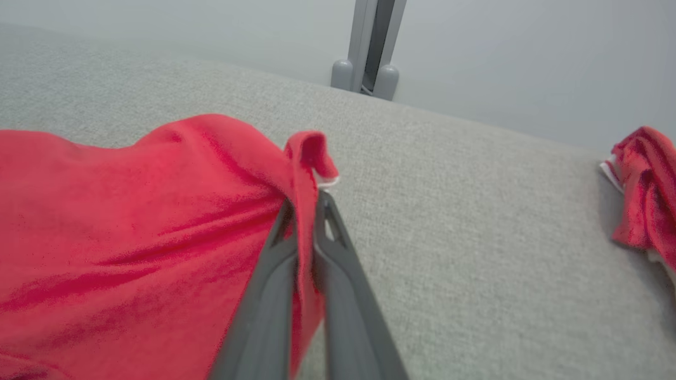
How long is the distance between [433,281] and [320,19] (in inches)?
21.37

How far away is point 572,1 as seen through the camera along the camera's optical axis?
471 millimetres

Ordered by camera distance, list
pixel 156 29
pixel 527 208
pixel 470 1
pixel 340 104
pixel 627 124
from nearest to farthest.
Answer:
1. pixel 527 208
2. pixel 340 104
3. pixel 470 1
4. pixel 627 124
5. pixel 156 29

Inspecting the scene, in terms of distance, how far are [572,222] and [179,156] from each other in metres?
0.234

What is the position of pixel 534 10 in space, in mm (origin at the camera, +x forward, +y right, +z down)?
(489, 293, -269)

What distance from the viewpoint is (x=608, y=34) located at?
486 mm

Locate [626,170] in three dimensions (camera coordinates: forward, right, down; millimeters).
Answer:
(220, 197, -13)

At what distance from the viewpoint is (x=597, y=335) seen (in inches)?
5.59

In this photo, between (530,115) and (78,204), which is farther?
(530,115)

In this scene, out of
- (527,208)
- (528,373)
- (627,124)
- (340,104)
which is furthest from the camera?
(627,124)

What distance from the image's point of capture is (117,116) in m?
0.211

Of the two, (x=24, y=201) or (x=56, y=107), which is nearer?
(x=24, y=201)

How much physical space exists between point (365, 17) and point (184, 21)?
14.41 inches

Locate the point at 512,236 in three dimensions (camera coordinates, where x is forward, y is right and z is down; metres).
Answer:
(0.179, 0.098, 0.026)

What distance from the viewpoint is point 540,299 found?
0.152 metres

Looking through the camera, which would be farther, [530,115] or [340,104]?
[530,115]

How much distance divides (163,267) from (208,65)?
23.1 centimetres

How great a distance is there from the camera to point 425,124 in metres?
0.265

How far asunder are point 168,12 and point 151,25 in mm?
58

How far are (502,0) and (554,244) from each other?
1.513 feet

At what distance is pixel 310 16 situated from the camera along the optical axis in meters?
0.560

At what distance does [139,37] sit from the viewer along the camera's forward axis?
25.96 inches

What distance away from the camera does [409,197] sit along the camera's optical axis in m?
0.190
